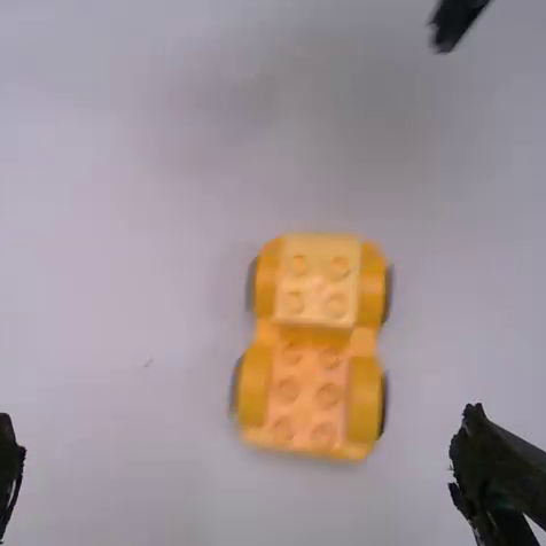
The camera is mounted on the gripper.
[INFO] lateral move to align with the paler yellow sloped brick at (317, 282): Right by 4 centimetres.
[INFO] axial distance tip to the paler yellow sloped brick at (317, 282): 10 centimetres.
